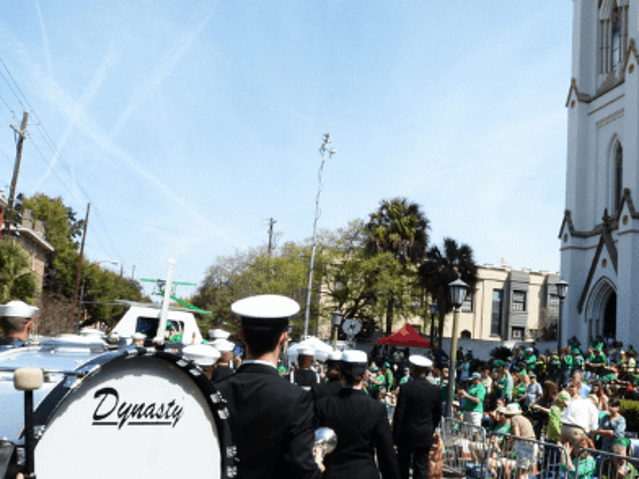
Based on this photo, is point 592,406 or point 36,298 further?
point 36,298

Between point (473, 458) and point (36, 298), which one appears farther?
point (36, 298)

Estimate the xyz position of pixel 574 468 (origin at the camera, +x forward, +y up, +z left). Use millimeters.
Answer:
(10170, -2839, -3173)

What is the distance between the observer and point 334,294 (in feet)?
170

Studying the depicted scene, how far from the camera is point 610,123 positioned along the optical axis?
35367mm

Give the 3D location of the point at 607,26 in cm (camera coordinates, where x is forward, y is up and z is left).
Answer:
(3674, 967, -1310)

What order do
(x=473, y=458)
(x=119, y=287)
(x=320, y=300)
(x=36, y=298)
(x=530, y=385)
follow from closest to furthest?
(x=473, y=458)
(x=530, y=385)
(x=36, y=298)
(x=320, y=300)
(x=119, y=287)

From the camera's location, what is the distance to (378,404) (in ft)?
20.6

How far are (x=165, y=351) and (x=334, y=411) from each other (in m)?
3.21

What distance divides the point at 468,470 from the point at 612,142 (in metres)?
25.6

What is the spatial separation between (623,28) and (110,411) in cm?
3647

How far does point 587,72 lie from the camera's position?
1471 inches

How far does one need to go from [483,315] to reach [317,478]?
210 feet

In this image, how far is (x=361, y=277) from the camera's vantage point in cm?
4735

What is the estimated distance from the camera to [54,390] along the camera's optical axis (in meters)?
2.96

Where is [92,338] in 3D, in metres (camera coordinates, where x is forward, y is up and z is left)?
(5.84, -0.67, 1.55)

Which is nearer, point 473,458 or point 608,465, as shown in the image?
point 608,465

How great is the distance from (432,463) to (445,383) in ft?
28.6

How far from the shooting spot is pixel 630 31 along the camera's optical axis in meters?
33.9

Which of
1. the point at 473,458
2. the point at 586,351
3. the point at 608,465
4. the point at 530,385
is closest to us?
the point at 608,465

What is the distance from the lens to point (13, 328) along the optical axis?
299 inches

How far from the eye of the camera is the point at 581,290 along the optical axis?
35507mm

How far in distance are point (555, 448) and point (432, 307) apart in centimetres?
3612
